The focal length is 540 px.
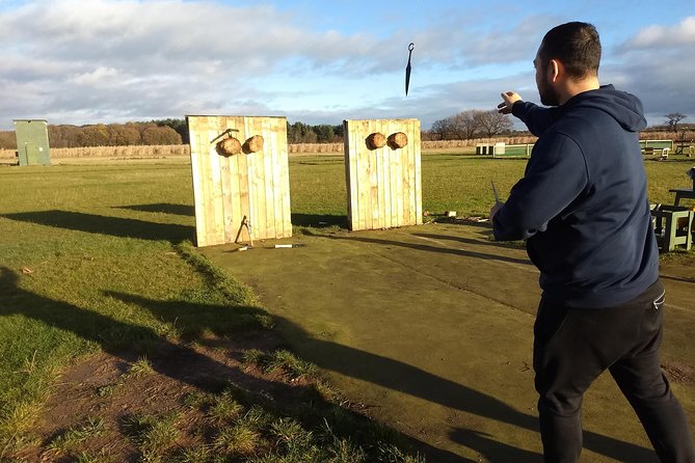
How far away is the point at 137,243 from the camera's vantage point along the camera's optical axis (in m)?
9.45

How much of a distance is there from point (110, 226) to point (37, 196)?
9.07m

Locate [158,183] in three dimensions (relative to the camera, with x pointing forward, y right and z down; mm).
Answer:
(24078, -8479, -2166)

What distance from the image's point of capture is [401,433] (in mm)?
3049

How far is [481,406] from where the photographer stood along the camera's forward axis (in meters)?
3.35

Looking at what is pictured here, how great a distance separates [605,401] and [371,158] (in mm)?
7502

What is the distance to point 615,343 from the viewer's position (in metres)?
2.14

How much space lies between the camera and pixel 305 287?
20.8 feet

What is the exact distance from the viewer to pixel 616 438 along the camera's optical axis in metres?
2.96

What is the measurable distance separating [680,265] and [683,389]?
160 inches

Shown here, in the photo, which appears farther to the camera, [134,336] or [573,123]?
[134,336]

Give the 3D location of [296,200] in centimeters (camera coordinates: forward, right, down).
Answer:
(1622, -154, -93)

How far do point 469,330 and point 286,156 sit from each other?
19.5ft

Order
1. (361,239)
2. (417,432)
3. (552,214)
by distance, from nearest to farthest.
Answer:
(552,214) → (417,432) → (361,239)

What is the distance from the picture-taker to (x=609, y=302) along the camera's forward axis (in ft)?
6.90

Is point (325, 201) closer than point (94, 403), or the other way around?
point (94, 403)

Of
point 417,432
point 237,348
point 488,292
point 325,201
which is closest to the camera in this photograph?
point 417,432

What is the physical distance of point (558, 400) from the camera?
2.19m

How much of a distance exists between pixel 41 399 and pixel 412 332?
284cm

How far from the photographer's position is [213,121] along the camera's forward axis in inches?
357

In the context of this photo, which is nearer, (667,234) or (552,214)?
(552,214)

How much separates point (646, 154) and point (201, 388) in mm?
44982

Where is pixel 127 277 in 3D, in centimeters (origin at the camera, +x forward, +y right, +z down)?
(689, -283, 59)
